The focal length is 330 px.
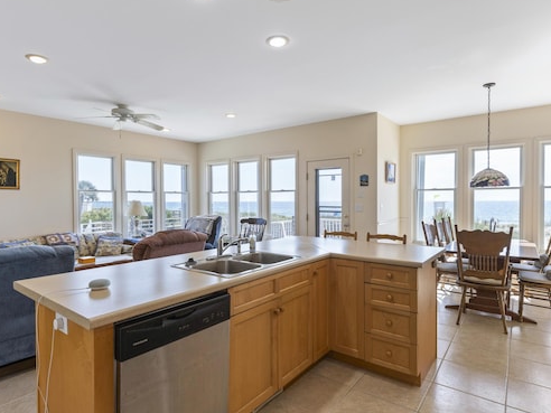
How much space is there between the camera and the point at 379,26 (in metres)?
2.64

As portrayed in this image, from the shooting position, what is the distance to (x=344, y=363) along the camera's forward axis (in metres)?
2.81

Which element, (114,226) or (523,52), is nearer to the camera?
(523,52)

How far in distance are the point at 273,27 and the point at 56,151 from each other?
4.47 m

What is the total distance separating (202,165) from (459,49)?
222 inches

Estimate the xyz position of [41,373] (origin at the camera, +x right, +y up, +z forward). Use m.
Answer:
(-1.19, -0.85, 1.59)

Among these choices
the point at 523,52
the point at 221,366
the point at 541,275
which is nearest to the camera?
the point at 221,366

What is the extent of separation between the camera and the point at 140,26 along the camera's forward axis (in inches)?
99.2

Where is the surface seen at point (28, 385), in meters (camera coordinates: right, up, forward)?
(-1.87, -1.35, 2.36)

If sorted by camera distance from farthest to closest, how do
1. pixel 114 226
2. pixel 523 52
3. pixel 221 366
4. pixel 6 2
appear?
1. pixel 114 226
2. pixel 523 52
3. pixel 6 2
4. pixel 221 366

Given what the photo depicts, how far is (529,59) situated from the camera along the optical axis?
11.1ft

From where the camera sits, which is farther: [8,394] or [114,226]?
[114,226]

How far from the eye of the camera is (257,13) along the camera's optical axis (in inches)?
94.2

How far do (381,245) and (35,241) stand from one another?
4.91m

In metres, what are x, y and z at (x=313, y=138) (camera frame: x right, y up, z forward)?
(0.65, 1.23, 5.89)

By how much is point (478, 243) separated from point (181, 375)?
3.31 metres

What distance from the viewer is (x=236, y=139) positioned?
6962 millimetres

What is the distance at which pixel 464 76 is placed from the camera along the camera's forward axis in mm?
3775

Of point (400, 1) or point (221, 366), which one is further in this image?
point (400, 1)

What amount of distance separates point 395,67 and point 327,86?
2.69ft

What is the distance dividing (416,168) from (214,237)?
3.95m

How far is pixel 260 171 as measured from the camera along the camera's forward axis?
6.59 metres

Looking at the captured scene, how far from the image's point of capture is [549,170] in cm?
508
